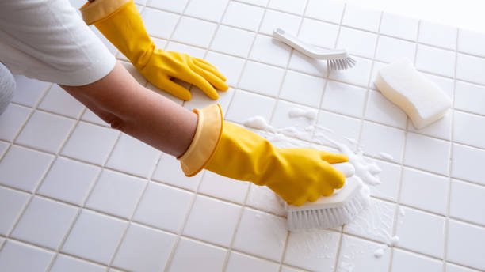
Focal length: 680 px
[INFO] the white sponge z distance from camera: 121.1 cm
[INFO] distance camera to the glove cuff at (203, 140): 101.1 cm
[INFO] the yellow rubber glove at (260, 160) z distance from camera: 107.4 cm
